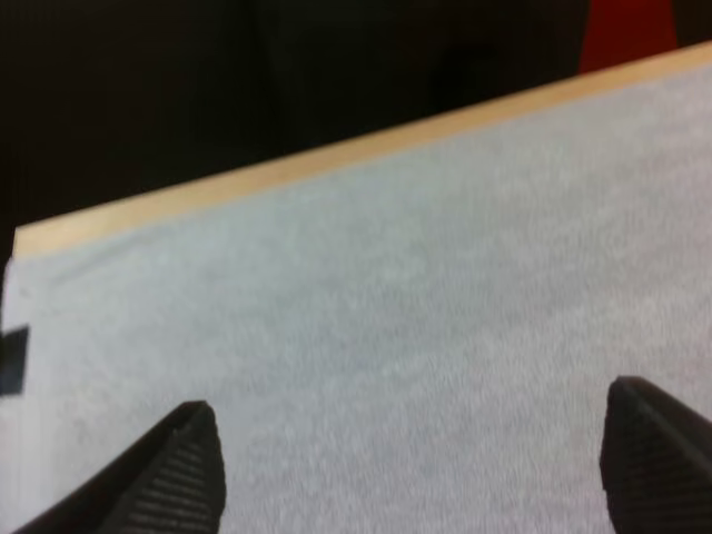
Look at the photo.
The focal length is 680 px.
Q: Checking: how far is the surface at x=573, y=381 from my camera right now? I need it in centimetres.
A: 38.4 centimetres
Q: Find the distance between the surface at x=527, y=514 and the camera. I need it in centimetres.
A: 33.7 centimetres
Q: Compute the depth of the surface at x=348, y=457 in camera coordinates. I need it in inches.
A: 14.7 inches
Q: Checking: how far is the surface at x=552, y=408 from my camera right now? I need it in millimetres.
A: 374 millimetres
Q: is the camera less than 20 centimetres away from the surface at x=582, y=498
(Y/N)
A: N
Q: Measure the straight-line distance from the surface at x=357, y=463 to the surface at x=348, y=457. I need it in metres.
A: 0.006 metres
